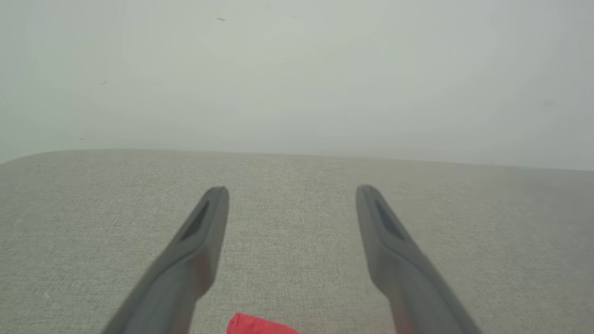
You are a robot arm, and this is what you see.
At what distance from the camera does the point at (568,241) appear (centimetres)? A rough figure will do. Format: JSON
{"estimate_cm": 33}
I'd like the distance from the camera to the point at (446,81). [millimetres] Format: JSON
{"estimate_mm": 608}
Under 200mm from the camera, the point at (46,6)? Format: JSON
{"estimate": false}
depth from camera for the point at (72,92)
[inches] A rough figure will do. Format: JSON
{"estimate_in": 23}
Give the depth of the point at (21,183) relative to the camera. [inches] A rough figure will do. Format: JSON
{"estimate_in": 15}
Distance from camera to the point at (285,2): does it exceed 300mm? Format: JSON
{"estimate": true}
